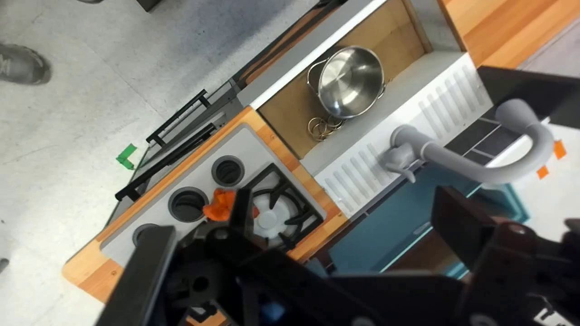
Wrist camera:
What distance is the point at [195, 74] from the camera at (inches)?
Roughly 38.6 in from the viewpoint.
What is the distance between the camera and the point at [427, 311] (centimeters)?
About 7.7 cm from the camera.
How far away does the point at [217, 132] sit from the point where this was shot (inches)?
19.7 in.
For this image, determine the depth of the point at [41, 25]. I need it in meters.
I'd estimate 0.866 m.
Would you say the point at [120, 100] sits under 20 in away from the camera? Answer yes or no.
No
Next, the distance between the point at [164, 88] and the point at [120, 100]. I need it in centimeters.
12.9 cm or so.
